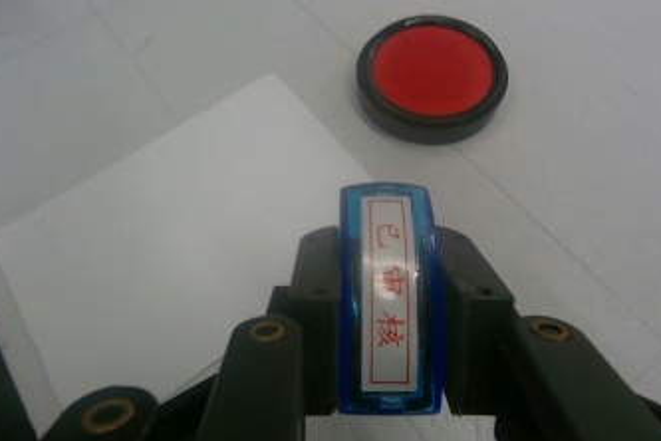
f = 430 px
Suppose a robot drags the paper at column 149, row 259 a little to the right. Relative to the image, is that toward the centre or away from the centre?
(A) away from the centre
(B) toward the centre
B
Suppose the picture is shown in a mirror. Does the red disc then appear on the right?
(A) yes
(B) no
B
